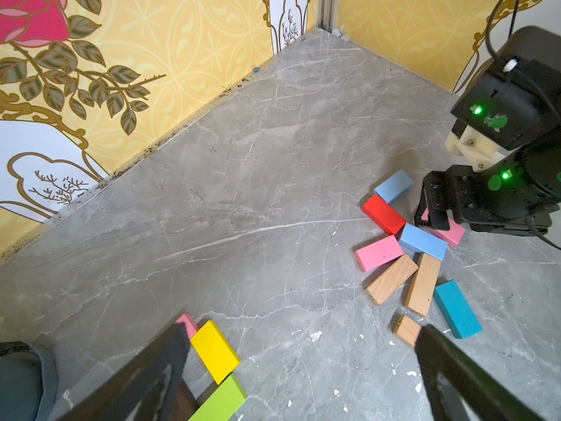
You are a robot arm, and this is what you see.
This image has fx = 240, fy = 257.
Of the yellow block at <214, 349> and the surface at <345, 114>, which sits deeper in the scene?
The surface at <345, 114>

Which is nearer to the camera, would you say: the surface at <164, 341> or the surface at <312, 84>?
The surface at <164, 341>

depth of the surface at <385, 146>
Approx. 0.408 meters

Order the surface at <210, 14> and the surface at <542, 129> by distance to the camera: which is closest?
The surface at <542, 129>

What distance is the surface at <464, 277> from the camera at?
Approx. 0.308 meters

